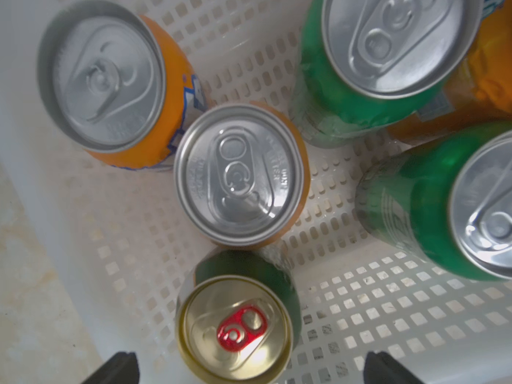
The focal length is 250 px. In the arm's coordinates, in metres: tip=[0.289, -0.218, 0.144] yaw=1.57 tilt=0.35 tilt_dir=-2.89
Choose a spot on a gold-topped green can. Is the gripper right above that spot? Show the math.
Gold-topped green can: at (233, 333)
Going straight down, the gripper lands at: (244, 330)
Offset right in the image ~ -0.005 m
Offset up in the image ~ -0.002 m
Image right, in the arm's axes = (cos(yaw), sin(yaw)) = (cos(1.57), sin(1.57)) = (0.001, 1.000)
Image up, in the arm's axes = (-sin(yaw), cos(yaw)) = (-1.000, 0.001)
Move = offset right * image right + offset up * image up = -0.005 * (0.001, 1.000) + (-0.002) * (-1.000, 0.001) = (0.002, -0.005) m
Target = tip + move = (0.289, -0.218) + (0.002, -0.005) = (0.291, -0.223) m
Length of the move = sqrt(0.002**2 + (-0.005)**2) = 0.005 m
Lined up (within 0.02 m)? 0.005 < 0.02, so yes
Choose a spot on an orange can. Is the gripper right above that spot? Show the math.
Orange can: at (242, 173)
Going straight down, the gripper lands at: (244, 330)
Offset right in the image ~ -0.001 m
Offset up in the image ~ 0.065 m
Image right, in the arm's axes = (cos(yaw), sin(yaw)) = (cos(1.57), sin(1.57)) = (0.001, 1.000)
Image up, in the arm's axes = (-sin(yaw), cos(yaw)) = (-1.000, 0.001)
Move = offset right * image right + offset up * image up = -0.001 * (0.001, 1.000) + 0.065 * (-1.000, 0.001) = (-0.065, -0.001) m
Target = tip + move = (0.289, -0.218) + (-0.065, -0.001) = (0.224, -0.219) m
Length of the move = sqrt((-0.065)**2 + (-0.001)**2) = 0.065 m
Lined up (within 0.02 m)? 0.065 >= 0.02, so no
